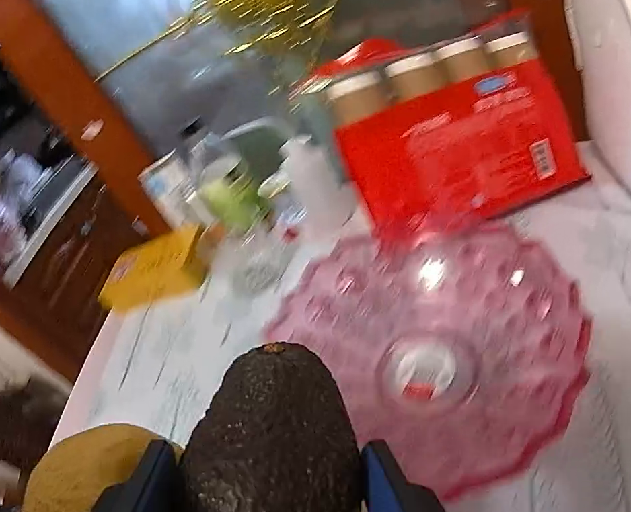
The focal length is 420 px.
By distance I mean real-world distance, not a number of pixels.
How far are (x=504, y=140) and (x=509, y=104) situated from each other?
4.3 centimetres

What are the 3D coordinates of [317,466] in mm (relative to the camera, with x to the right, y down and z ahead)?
(1, 53, 94)

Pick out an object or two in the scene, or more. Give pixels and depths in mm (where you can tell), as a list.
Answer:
- dark avocado (272,475): 89 mm
- pink glass bowl (500,362)
- pear (83,482): 93 mm

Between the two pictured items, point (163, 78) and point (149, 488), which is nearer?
point (149, 488)

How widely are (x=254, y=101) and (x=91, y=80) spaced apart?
264mm

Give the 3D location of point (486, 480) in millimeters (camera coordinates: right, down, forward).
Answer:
(108, 128, 206)

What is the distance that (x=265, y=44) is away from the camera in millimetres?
531

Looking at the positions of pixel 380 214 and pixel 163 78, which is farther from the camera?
pixel 163 78

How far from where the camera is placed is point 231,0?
48.2 centimetres

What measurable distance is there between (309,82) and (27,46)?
0.484 meters

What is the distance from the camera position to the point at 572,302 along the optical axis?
0.892ft

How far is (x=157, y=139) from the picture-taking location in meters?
0.641

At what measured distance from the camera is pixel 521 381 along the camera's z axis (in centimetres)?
28.5

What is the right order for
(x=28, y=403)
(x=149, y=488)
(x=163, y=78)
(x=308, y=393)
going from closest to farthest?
(x=149, y=488) → (x=308, y=393) → (x=163, y=78) → (x=28, y=403)

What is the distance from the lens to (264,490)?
86 mm

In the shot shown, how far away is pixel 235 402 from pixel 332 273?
12.15 inches

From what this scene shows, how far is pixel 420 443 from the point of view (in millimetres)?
288

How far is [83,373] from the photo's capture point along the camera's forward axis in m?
0.555
